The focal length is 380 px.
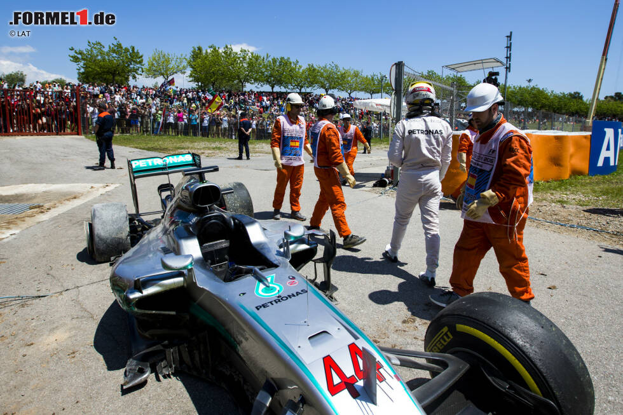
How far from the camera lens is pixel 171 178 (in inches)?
467

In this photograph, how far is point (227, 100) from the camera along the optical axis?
111 feet

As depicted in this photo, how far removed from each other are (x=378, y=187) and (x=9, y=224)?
7.56m

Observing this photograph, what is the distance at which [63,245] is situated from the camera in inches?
213

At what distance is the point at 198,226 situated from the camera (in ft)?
10.5

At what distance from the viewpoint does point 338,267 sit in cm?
466

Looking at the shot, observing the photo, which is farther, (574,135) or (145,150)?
(145,150)

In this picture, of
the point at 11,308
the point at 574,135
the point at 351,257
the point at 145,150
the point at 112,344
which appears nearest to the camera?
the point at 112,344

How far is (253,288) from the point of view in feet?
7.96

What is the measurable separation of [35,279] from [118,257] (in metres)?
0.87

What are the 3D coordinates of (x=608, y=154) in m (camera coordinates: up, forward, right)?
(1.72, 12.30, 9.56)

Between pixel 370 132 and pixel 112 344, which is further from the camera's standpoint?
pixel 370 132

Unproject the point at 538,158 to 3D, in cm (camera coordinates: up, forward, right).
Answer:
(132, 1027, 610)

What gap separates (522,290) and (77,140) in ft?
62.9

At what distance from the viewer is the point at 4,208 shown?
7383 mm

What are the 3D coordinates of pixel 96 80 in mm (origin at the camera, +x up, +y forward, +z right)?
(13978, 41938, -23588)

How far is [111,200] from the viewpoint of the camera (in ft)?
26.0

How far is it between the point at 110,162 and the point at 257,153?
628 centimetres

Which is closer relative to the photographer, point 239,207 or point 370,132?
point 239,207

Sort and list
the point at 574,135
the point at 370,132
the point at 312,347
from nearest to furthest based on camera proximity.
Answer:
the point at 312,347
the point at 574,135
the point at 370,132

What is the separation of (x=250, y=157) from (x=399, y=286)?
11.7m

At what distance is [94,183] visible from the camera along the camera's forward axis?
967cm

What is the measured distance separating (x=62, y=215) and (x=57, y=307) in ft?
12.5
